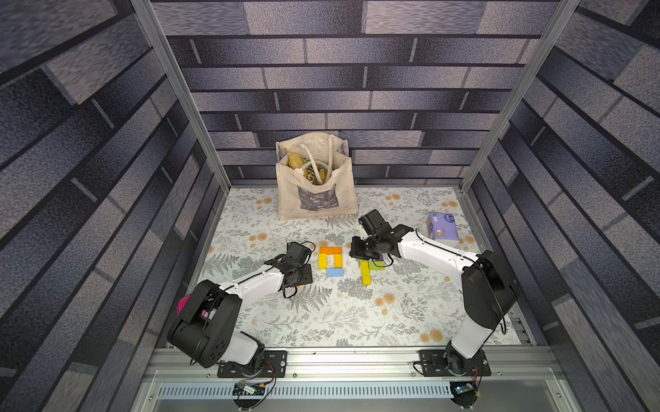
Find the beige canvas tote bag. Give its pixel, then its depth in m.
(315, 173), 0.974 m
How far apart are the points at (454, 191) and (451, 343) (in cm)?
77.1
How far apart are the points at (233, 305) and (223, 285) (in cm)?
6.6
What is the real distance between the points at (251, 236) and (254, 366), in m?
0.513
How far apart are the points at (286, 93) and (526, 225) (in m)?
0.982
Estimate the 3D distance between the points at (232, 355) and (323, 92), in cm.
86.7
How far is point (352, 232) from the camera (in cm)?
106.9
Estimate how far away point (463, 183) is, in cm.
124.8
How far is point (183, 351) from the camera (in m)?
0.440
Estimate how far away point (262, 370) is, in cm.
73.9
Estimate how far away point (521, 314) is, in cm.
89.9
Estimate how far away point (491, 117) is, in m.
0.998
